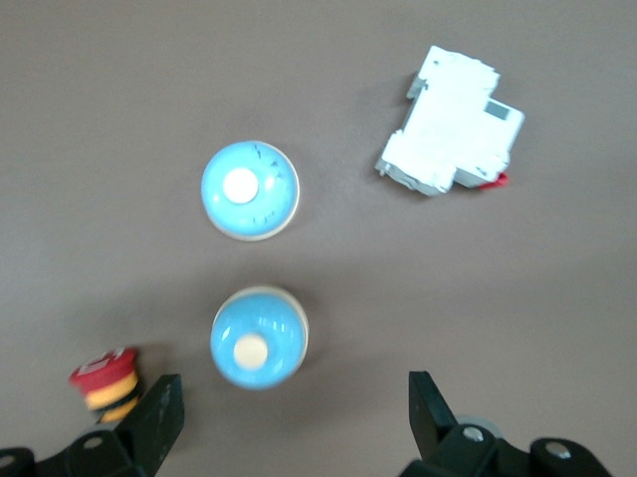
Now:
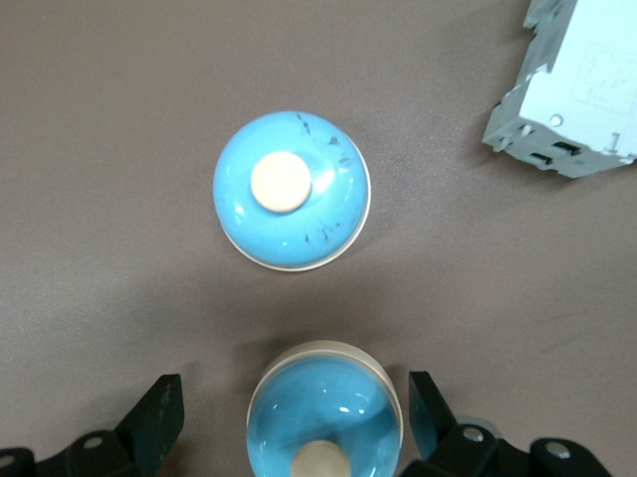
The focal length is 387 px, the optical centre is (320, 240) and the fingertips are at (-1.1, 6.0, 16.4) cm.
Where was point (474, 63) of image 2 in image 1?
[374, 117]
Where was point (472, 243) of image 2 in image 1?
[362, 231]
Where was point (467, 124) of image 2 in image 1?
[366, 156]
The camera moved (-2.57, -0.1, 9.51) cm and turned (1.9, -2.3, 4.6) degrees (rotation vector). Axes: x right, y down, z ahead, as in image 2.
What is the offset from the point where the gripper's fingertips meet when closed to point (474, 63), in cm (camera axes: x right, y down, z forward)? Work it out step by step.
Same point in image 1: (374, 117)
Lens distortion: small
With the camera's turn undone = (374, 117) rotated by (-1.9, 2.3, -4.6) degrees = (380, 126)
Disparity in x = 380 - 474 = -94 px
Pixels from centre = 380 - 320 = 60 px
Depth = (focal length * move right - pixels from centre * move ahead) / disparity = (387 * (-2.57) - 60 * 9.51) / (-94) = (-994.59 - 570.6) / (-94) = -1565.19 / (-94) = 16.7 cm
Right of the camera = (x - centre x) * depth / focal length = (474 - 320) * 16.7 / 387 = 6.6 cm
Down from the camera = (y - centre y) * depth / focal length = (63 - 240) * 16.7 / 387 = -7.6 cm
Offset = (right, down, depth) - fingertips = (6.6, -7.6, 16.7) - (-1.1, 6.0, 16.4) = (7.7, -13.6, 0.3) cm
Between the fingers? no
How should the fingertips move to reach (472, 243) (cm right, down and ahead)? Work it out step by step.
Same point in image 1: (362, 231)
Lens distortion: small
With the camera's turn undone = (362, 231) rotated by (-1.9, 2.3, -4.6) degrees = (377, 240)
Disparity in x = 377 - 472 = -95 px
Pixels from centre = 377 - 320 = 57 px
Depth = (focal length * move right - pixels from centre * move ahead) / disparity = (387 * (-2.57) - 57 * 9.51) / (-95) = (-994.59 - 542.07) / (-95) = -1536.66 / (-95) = 16.2 cm
Right of the camera = (x - centre x) * depth / focal length = (472 - 320) * 16.2 / 387 = 6.4 cm
Down from the camera = (y - centre y) * depth / focal length = (243 - 240) * 16.2 / 387 = 0.1 cm
Offset = (right, down, depth) - fingertips = (6.4, 0.1, 16.2) - (-1.1, 6.0, 16.4) = (7.5, -5.9, -0.2) cm
Between the fingers? no
